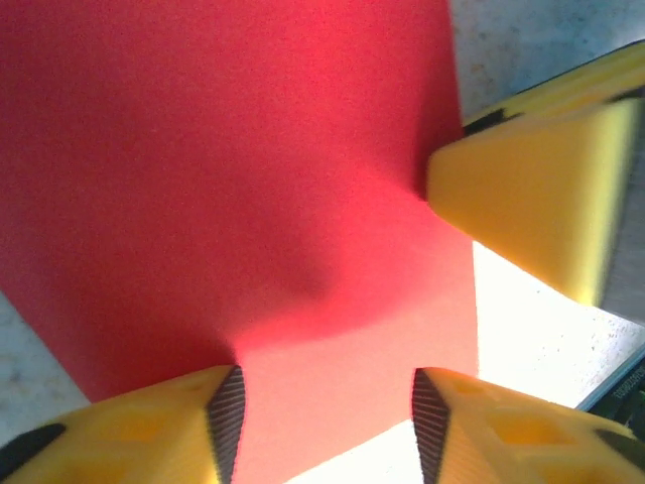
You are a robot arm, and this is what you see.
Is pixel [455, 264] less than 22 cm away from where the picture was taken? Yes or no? yes
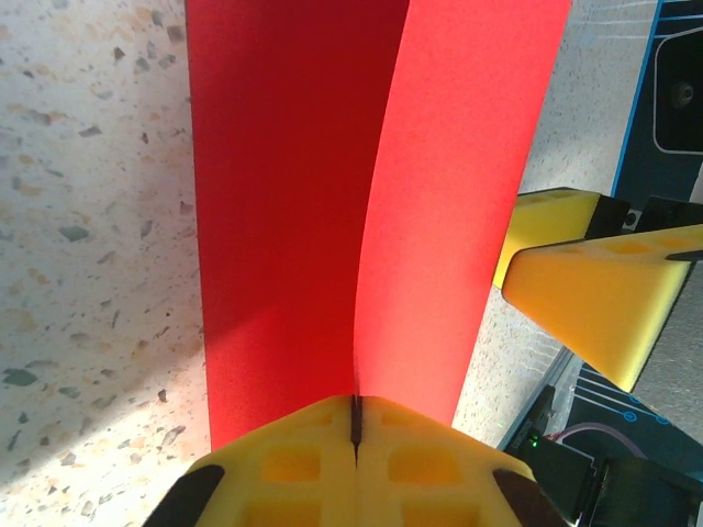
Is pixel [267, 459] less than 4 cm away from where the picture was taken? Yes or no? no
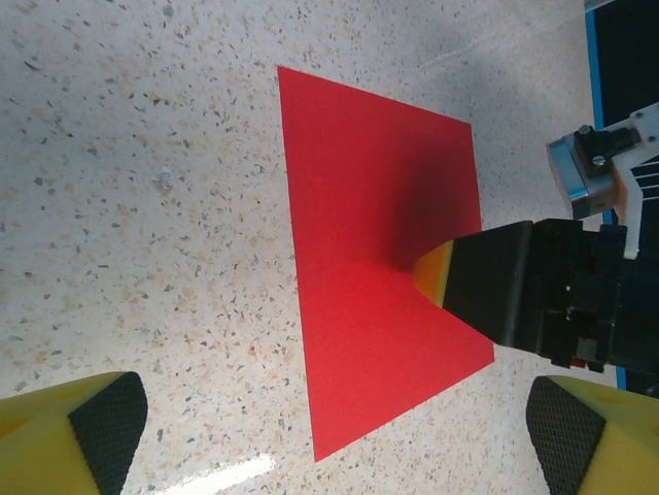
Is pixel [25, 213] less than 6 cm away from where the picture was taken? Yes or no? no
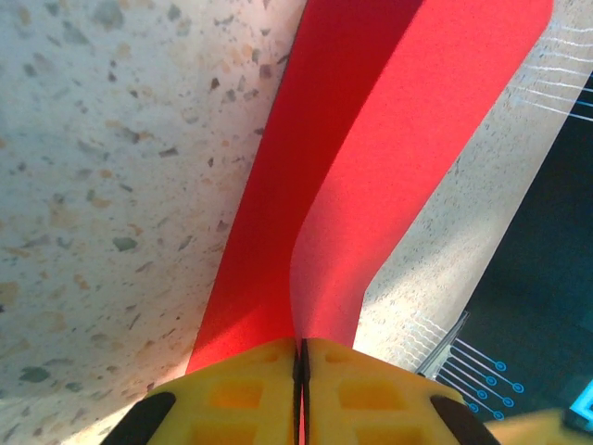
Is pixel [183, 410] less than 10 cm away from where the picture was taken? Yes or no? yes
